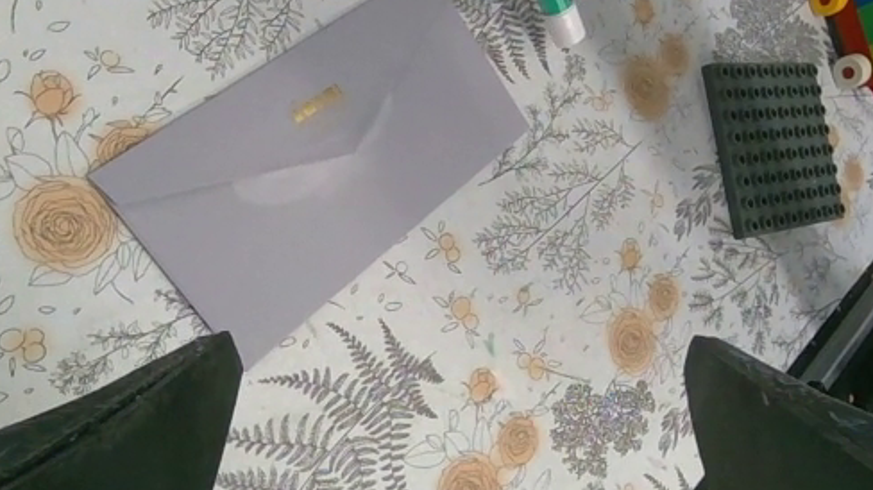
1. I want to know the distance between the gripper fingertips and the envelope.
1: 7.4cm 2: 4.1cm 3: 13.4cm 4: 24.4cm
4
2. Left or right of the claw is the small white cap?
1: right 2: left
1
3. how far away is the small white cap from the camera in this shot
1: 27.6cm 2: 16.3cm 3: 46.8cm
3
